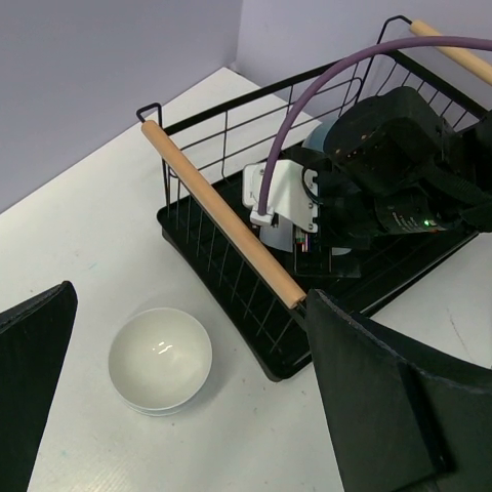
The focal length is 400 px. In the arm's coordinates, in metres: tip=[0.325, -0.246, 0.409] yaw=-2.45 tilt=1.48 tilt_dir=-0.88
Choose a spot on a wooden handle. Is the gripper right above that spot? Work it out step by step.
Wooden handle: pixel (290, 292)
Where the gripper would land: (181, 450)
Offset right in the image: about 0.083 m
Offset up in the image: about 0.088 m
Image right, in the arm's axes = (cos(yaw), sin(yaw)) = (cos(-2.45), sin(-2.45)) = (-0.770, -0.638)
Image up, in the arm's axes = (-sin(yaw), cos(yaw)) = (0.638, -0.770)
Move = offset right * image right + offset up * image up = 0.083 * (-0.770, -0.638) + 0.088 * (0.638, -0.770) = (-0.008, -0.121) m
Goal = tip + move = (0.325, -0.246) + (-0.008, -0.121) = (0.317, -0.367) m
Length of the move = sqrt((-0.008)^2 + (-0.121)^2) = 0.121 m
Lined up (within 0.02 m)? 0.121 >= 0.02, so no
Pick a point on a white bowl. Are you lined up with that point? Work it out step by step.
White bowl: pixel (160, 354)
Where the gripper would land: (181, 450)
Offset right in the image: about -0.031 m
Offset up in the image: about 0.100 m
Image right, in the arm's axes = (cos(yaw), sin(yaw)) = (cos(-2.45), sin(-2.45)) = (-0.770, -0.638)
Image up, in the arm's axes = (-sin(yaw), cos(yaw)) = (0.638, -0.770)
Move = offset right * image right + offset up * image up = -0.031 * (-0.770, -0.638) + 0.100 * (0.638, -0.770) = (0.088, -0.057) m
Goal = tip + move = (0.325, -0.246) + (0.088, -0.057) = (0.413, -0.303) m
Length of the move = sqrt(0.088^2 + (-0.057)^2) = 0.105 m
Lined up (within 0.02 m)? 0.105 >= 0.02, so no
